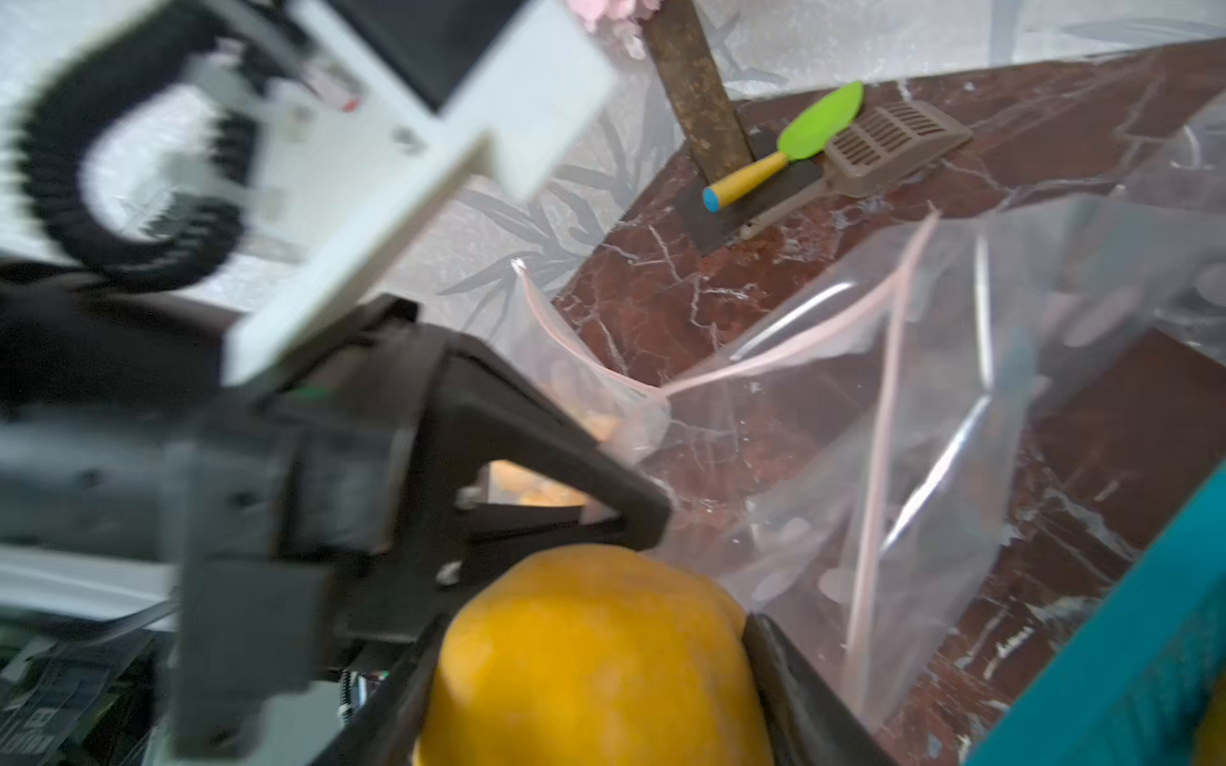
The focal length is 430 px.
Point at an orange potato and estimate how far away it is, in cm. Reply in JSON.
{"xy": [591, 657], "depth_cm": 7.0}
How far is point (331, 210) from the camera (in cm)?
9.0
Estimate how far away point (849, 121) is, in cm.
45.3
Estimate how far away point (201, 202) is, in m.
0.085
